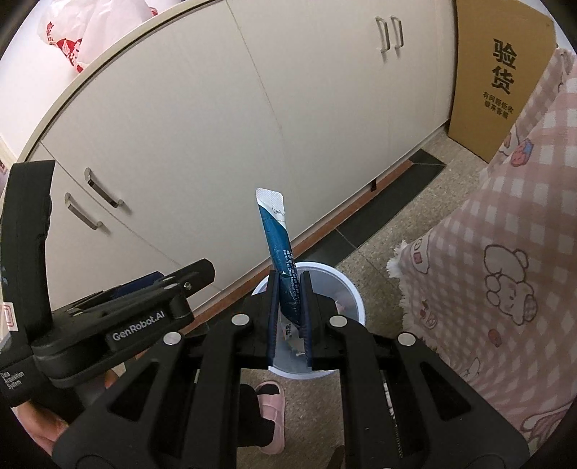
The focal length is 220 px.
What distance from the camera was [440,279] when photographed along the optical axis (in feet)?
0.702

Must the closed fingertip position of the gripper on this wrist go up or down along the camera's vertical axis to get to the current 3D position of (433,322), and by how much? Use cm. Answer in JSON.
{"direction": "down", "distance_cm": 12.8}

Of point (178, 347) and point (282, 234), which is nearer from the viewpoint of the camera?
point (178, 347)

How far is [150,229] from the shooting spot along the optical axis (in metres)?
0.414

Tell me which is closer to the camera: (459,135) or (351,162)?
(351,162)

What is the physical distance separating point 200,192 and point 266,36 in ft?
1.100

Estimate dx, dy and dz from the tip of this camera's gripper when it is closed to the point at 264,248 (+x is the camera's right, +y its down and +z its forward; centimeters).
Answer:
(-7.9, 4.6, 55.9)

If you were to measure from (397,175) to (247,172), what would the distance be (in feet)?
2.194

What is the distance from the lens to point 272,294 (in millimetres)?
101

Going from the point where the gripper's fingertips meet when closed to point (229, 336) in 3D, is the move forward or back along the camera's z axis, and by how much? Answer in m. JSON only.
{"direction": "back", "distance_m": 0.061}

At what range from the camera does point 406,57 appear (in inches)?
18.13

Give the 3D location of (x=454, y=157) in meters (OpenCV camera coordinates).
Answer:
(0.782, -0.307, 0.808)

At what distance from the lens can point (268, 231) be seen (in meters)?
0.137

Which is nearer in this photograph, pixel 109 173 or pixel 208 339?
pixel 208 339

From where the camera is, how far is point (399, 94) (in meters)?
0.552

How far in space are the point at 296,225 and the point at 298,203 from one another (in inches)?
3.72

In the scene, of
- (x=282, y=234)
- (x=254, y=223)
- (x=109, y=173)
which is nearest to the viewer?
(x=282, y=234)

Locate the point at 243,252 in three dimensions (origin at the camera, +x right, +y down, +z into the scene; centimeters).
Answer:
(-13.3, 8.9, 64.3)

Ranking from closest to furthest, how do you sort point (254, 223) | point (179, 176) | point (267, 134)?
1. point (179, 176)
2. point (267, 134)
3. point (254, 223)

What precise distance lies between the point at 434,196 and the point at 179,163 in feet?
2.843

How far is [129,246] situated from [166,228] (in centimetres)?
10.1

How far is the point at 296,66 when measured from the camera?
357 millimetres

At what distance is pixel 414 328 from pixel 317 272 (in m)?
0.250

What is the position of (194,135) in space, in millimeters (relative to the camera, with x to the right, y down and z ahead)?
(-169, -154, 351)

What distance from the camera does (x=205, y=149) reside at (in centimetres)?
38.2

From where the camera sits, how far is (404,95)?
1.859 ft

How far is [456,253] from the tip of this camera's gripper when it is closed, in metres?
0.165
